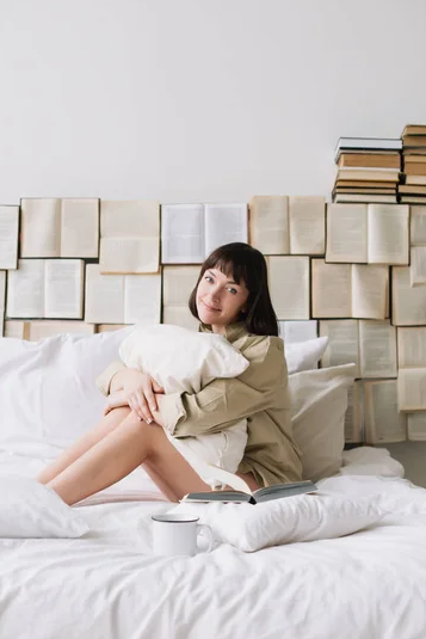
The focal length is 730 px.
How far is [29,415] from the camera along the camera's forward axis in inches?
83.1

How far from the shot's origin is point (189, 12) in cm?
258

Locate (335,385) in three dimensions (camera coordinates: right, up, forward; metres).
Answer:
(0.37, -0.20, 2.19)

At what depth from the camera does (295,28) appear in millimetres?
2584

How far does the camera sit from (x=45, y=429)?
2.08m

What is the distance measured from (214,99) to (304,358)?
0.99 meters

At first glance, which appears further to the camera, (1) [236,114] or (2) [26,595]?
(1) [236,114]

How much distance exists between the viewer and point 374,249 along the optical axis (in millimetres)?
2384

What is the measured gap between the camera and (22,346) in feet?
7.29

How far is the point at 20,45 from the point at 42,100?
22cm

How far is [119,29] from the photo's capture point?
101 inches

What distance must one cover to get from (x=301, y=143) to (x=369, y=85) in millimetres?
325

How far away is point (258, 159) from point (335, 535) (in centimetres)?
154

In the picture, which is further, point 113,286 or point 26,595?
point 113,286

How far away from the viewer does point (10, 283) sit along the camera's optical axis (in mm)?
2427

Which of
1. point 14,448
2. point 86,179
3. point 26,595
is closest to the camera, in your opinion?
point 26,595

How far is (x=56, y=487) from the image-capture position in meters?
1.57

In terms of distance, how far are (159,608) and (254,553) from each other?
0.26 meters

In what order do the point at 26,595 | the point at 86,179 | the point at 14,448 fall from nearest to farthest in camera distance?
the point at 26,595 < the point at 14,448 < the point at 86,179

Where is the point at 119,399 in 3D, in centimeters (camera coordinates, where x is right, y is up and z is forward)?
(-23, -20, 182)

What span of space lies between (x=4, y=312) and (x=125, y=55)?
1.00 meters

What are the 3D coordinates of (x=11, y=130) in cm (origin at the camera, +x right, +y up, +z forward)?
(-71, 66, 255)
